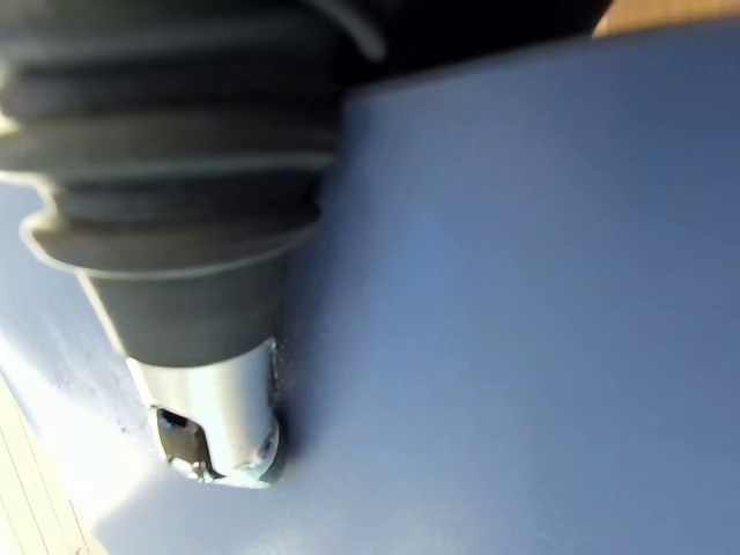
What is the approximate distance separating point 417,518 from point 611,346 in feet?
0.19

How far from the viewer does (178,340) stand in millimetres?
65

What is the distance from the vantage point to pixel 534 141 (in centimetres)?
4.9

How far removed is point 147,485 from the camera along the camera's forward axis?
0.538ft

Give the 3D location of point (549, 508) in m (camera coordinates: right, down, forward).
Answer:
(0.035, 0.040, 0.063)

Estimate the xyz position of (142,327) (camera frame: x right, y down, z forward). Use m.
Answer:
(-0.040, 0.007, 0.064)

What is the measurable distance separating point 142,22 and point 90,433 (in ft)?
0.70

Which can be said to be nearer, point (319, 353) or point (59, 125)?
point (59, 125)

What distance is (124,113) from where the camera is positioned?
0.158 ft

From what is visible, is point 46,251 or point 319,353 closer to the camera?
point 46,251

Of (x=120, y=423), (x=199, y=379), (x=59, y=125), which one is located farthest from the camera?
(x=120, y=423)

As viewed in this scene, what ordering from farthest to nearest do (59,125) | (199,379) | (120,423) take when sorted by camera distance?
1. (120,423)
2. (199,379)
3. (59,125)

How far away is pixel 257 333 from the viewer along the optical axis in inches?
2.76

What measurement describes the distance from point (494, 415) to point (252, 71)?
68 mm

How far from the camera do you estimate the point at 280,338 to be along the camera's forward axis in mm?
82

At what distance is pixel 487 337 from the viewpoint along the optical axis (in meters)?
0.06

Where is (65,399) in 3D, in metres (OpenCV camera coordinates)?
(-0.172, 0.063, 0.201)

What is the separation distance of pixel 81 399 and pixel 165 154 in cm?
21.2

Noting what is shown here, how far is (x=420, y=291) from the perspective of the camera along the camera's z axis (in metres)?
0.06

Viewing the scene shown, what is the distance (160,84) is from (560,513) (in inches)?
3.77

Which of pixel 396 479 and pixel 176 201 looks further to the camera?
pixel 396 479

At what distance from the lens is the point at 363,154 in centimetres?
6.0

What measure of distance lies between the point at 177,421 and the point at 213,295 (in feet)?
0.13
